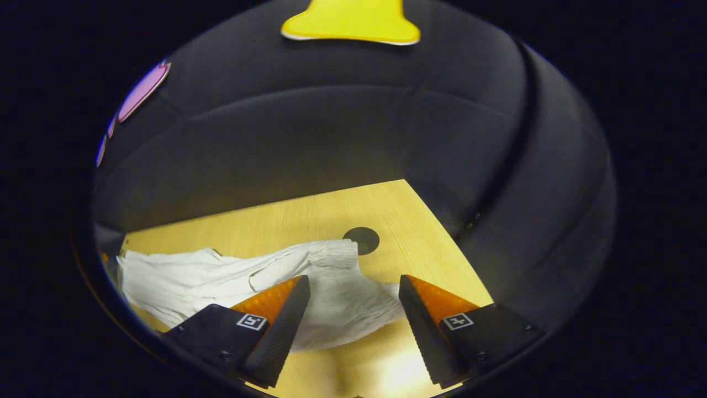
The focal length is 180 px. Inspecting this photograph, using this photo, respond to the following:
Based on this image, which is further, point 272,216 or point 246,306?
point 272,216

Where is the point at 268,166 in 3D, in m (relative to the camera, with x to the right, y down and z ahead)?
(-0.135, -0.066, 0.251)

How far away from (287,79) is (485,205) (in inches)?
22.66

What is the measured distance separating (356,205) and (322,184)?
9.4 centimetres

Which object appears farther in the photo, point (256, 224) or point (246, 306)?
point (256, 224)

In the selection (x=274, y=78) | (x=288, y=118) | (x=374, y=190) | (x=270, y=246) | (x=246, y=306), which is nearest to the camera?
(x=246, y=306)

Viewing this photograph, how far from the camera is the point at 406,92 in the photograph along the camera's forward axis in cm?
19.3

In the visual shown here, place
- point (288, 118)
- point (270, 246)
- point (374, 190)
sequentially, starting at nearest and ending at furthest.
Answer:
point (288, 118) → point (270, 246) → point (374, 190)

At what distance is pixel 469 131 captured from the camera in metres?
0.267

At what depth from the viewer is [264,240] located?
0.972ft

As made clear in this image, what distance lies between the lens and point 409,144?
279 millimetres

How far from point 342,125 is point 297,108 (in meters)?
0.068

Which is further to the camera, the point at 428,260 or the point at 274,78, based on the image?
the point at 428,260

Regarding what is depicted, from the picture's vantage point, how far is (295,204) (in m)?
0.378

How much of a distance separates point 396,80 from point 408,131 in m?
0.100

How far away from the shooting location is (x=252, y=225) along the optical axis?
0.328 metres

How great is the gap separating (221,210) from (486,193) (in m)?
0.679

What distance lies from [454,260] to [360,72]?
0.335 m

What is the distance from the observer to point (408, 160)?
0.315 m

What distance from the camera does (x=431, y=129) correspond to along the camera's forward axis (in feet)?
0.843

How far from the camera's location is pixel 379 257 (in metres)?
0.265

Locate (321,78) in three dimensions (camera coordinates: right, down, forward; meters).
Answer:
(-0.039, -0.164, 0.155)

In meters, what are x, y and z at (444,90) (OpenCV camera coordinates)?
(0.138, -0.195, 0.192)
